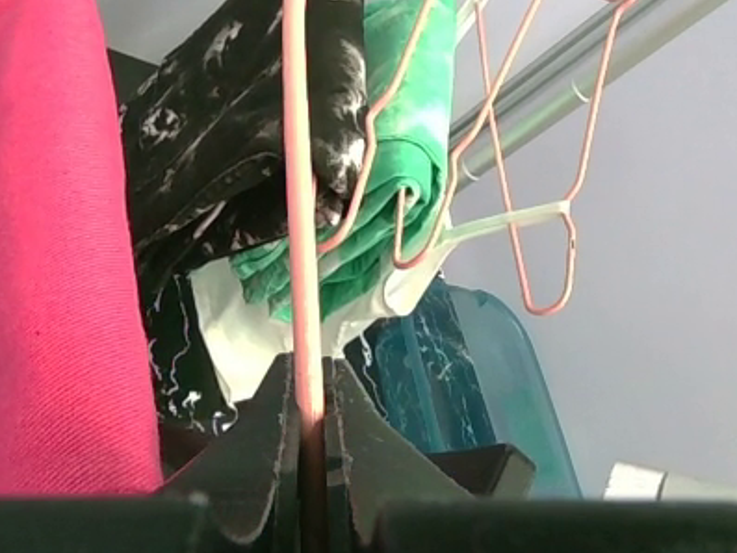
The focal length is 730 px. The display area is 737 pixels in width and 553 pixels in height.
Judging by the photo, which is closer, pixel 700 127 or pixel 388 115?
pixel 388 115

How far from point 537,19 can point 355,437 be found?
940 millimetres

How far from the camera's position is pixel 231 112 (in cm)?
42.1

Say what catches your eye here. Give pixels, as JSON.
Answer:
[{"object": "empty pink hanger", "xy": [589, 138]}]

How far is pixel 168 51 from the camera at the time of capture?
83.1 centimetres

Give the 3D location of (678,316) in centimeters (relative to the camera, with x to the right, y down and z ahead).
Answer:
(35.9, 4.7, 85.7)

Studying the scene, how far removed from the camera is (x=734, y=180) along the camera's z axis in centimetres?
83.8

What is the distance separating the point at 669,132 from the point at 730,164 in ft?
0.282

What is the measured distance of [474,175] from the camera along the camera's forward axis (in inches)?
27.16

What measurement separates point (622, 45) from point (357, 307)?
30.3cm

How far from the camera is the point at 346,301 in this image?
25.13 inches

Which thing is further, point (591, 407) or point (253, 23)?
point (591, 407)

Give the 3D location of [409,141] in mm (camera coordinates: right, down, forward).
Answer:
(26, -88, 480)

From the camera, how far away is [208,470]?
87mm

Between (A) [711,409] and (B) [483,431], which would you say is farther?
(B) [483,431]

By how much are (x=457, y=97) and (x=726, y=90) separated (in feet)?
1.154

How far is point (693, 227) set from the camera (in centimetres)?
86.1

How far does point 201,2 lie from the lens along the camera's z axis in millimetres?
781
